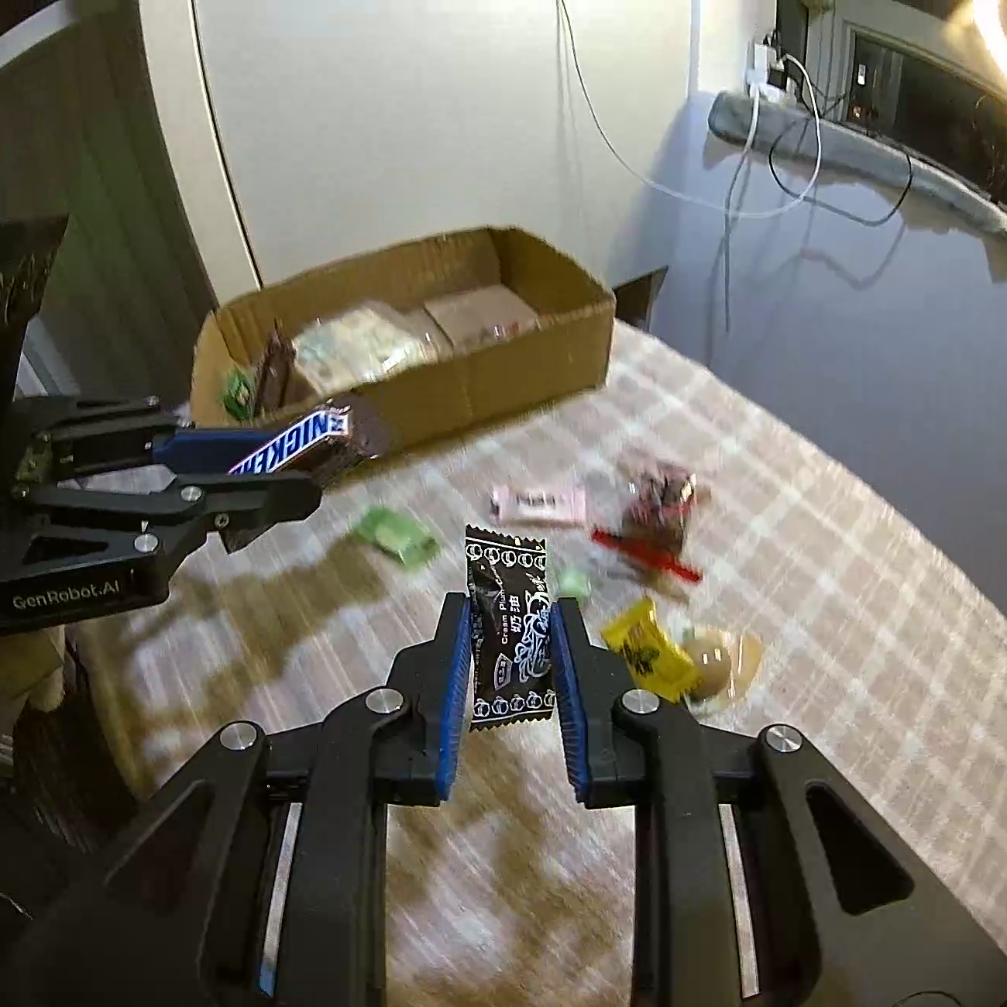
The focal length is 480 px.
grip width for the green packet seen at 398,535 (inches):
1.0
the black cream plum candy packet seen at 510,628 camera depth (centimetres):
11.7
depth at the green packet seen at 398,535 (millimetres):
238
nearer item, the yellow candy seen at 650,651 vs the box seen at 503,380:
yellow candy
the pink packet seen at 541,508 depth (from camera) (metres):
0.249
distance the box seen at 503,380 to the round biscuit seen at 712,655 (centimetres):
18.3
